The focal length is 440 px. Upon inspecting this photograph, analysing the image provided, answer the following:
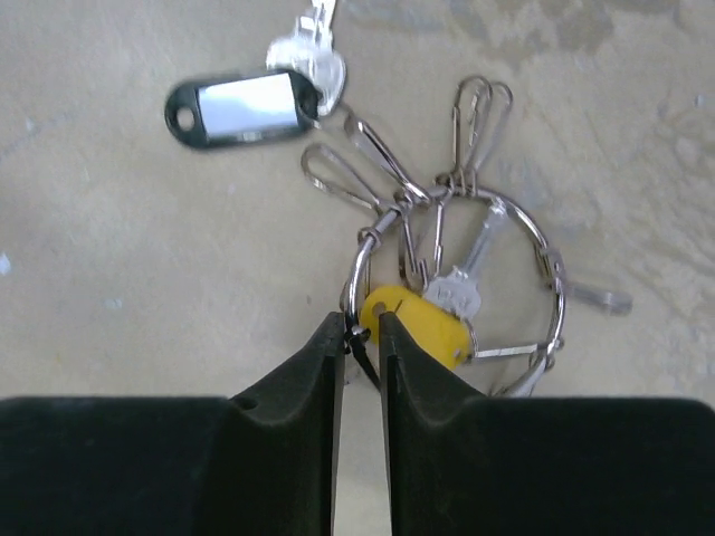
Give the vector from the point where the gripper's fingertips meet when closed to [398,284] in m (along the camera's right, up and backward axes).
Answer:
(0.014, 0.012, -0.014)

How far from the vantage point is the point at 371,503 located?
0.191 meters

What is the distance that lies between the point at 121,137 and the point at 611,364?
207mm

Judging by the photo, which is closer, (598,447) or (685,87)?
(598,447)

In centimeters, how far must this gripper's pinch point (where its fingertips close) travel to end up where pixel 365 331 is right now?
0.4

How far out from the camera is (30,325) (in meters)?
0.155

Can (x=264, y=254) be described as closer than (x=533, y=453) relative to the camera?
No

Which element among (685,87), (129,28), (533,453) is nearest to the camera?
(533,453)

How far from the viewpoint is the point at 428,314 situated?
148 millimetres

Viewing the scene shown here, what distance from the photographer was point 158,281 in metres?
0.155

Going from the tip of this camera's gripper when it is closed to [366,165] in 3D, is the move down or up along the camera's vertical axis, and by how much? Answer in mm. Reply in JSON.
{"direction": "up", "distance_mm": 53}

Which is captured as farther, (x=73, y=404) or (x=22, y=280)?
(x=22, y=280)

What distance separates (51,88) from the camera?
0.135 meters

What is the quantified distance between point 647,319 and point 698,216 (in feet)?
0.149

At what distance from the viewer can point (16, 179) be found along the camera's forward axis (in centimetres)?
14.1

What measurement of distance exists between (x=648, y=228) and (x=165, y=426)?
0.189 metres

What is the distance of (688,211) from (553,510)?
18.6 cm

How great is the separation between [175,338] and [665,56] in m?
0.203

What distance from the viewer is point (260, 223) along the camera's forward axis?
154 millimetres

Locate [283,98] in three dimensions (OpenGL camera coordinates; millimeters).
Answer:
(-27, 57, -142)

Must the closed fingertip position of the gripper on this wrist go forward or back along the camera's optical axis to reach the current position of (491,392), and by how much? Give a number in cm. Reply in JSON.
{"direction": "forward", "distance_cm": 3.3}

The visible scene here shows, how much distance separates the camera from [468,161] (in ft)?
0.510

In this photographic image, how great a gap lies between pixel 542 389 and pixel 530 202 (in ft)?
0.262

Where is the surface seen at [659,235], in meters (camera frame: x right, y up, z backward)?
(0.117, 0.015, -0.172)

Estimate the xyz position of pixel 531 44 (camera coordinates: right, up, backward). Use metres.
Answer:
(0.056, 0.078, -0.147)

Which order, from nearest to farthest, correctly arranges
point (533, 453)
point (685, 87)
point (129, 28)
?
point (533, 453)
point (129, 28)
point (685, 87)

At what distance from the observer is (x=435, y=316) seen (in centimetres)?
14.9
